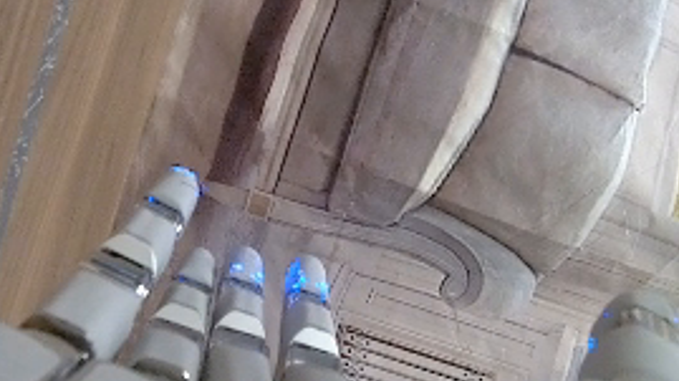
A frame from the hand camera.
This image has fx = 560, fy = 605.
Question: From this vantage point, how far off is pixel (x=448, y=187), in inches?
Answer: 21.8 in from the camera.

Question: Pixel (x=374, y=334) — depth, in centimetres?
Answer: 60.3 cm from the camera.

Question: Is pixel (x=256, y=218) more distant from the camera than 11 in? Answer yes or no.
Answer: yes

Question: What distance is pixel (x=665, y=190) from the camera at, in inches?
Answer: That's 22.7 in.

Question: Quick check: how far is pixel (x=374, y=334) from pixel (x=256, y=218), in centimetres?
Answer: I'd say 17.9 cm.

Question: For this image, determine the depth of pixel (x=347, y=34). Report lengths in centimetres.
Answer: That's 54.6 cm.

